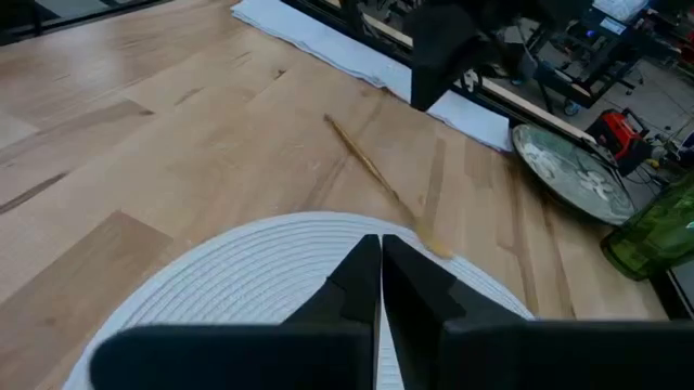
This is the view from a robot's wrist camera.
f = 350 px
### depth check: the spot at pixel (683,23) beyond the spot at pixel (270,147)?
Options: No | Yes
Yes

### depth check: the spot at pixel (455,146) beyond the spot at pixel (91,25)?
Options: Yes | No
Yes

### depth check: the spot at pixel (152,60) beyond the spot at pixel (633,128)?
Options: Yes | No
No

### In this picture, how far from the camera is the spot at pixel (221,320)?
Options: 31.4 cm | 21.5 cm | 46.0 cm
21.5 cm

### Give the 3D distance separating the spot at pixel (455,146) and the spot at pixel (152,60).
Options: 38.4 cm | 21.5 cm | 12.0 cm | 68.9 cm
38.4 cm

